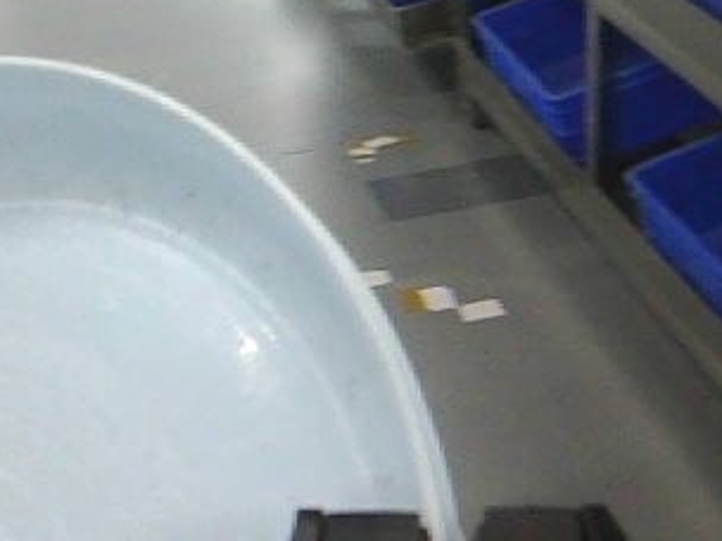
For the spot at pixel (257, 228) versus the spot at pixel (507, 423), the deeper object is the spot at pixel (507, 423).
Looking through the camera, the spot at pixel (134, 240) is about 19 centimetres away.
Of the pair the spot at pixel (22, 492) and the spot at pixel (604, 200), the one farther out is the spot at pixel (604, 200).
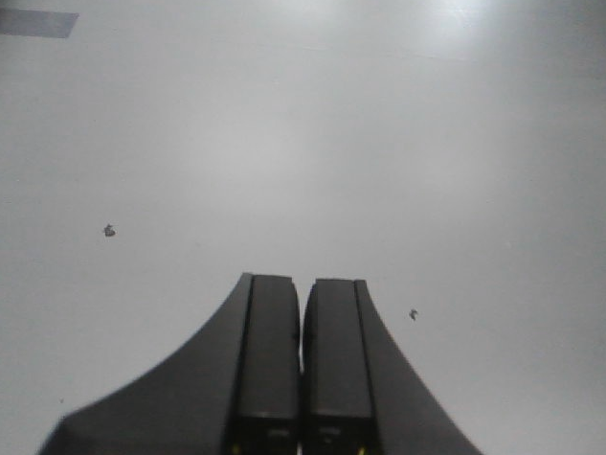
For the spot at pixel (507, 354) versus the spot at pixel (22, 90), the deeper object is the spot at pixel (22, 90).
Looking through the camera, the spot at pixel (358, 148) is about 144 centimetres away.
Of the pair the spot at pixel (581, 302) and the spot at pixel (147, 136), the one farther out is the spot at pixel (147, 136).
